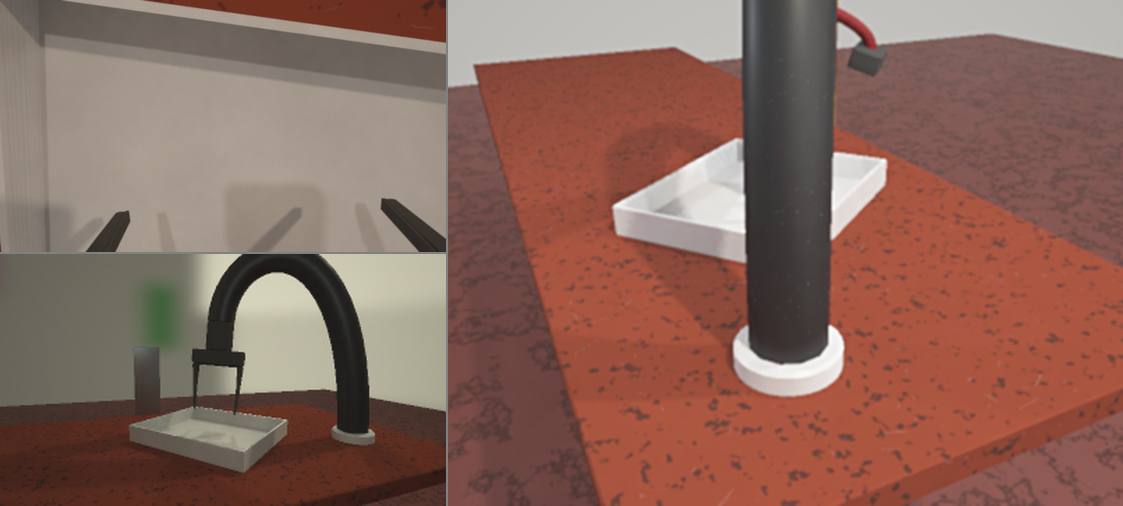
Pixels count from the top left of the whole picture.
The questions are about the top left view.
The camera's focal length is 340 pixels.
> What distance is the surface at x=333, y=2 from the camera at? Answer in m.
roughly 0.163 metres
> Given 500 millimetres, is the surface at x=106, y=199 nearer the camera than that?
yes
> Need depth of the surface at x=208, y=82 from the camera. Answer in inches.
roughly 6.9 inches
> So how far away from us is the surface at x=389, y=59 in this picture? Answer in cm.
roughly 16.6 centimetres
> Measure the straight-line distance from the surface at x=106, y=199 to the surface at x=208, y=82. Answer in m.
roughly 0.092 metres
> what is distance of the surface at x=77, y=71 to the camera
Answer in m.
roughly 0.177 metres
